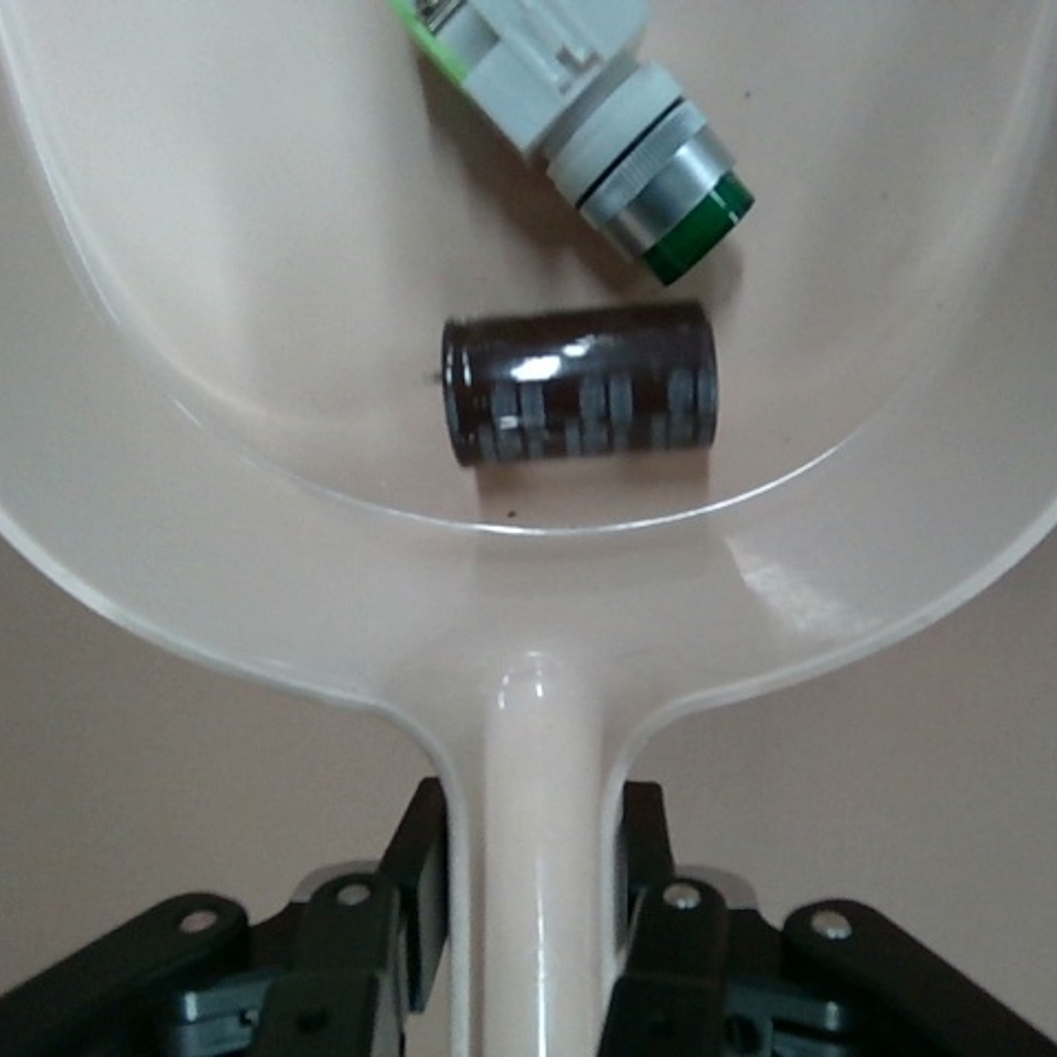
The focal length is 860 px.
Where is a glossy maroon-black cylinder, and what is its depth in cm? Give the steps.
Position in the image: (584, 384)
Endpoints: (444, 397), (716, 373)
Apparent size = √((716 - 444)² + (397 - 373)²) = 273 px
Real size ≈ 5.3 cm
Depth = focal length × real size / apparent size = 860 × 5.3 / 273 = 16.7 cm
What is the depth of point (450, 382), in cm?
16.8
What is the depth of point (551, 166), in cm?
16.3
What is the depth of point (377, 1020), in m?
0.09
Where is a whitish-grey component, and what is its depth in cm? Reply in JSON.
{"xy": [578, 115], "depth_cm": 15.8}
